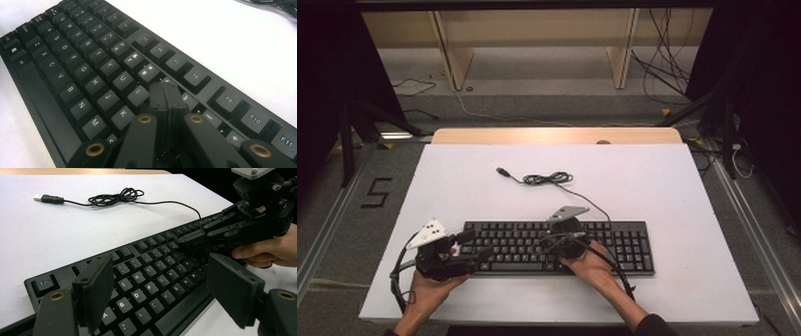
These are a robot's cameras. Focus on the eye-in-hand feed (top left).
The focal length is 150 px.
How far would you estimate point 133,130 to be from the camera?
61 millimetres

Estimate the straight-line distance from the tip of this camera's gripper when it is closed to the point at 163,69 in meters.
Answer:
0.023

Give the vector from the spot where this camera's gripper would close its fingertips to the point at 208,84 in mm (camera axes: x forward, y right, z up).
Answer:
(1, 36, 6)

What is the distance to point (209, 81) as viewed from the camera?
0.375ft

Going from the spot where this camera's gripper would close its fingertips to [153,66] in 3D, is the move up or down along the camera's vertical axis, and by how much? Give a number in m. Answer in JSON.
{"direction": "up", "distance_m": 0.020}

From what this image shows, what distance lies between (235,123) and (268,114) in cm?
2.1

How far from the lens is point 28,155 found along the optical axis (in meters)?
0.122

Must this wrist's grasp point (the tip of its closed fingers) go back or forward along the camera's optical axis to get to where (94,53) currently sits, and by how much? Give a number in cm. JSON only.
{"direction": "forward", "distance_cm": 2.5}

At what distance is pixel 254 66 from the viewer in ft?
0.458

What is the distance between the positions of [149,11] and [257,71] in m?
0.140

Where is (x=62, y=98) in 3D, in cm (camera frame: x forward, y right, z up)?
(12.0, -6.8, -1.1)

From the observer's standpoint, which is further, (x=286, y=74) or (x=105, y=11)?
(x=105, y=11)

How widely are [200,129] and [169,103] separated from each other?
0.82 inches

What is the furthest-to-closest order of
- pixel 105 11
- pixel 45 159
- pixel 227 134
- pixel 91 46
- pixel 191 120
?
pixel 105 11 → pixel 91 46 → pixel 45 159 → pixel 227 134 → pixel 191 120

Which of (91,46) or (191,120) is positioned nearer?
(191,120)

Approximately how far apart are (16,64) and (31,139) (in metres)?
0.075

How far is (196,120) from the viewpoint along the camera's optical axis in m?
0.066

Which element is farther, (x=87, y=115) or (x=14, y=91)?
(x=14, y=91)

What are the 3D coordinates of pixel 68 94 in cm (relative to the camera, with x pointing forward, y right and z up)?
(12.1, -6.3, -0.9)

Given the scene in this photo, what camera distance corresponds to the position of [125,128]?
10.3cm

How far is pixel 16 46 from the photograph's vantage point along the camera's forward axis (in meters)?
0.158

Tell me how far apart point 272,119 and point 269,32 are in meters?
0.110

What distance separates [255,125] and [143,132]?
76 millimetres

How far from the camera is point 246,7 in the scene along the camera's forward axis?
0.179 meters

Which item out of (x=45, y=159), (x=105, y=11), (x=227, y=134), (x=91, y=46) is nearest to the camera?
(x=227, y=134)

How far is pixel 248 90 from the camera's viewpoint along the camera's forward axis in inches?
5.07

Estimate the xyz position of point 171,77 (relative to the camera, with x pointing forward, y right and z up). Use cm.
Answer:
(12.0, 1.9, 0.5)
